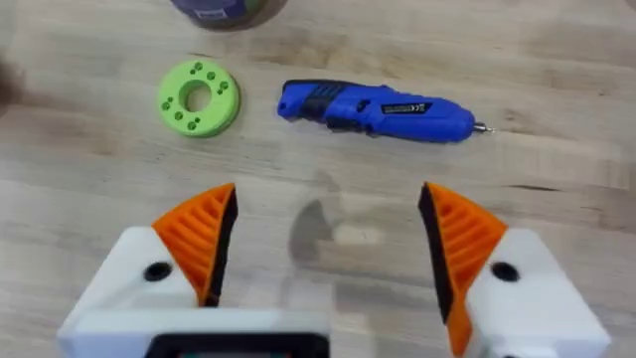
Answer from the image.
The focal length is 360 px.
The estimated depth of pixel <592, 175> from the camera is 39.2 cm.
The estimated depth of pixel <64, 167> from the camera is 42.3 cm.
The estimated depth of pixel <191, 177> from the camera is 41.4 cm.
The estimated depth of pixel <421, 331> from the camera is 37.9 cm.
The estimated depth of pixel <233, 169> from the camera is 41.2 cm.
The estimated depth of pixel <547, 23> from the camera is 41.9 cm.
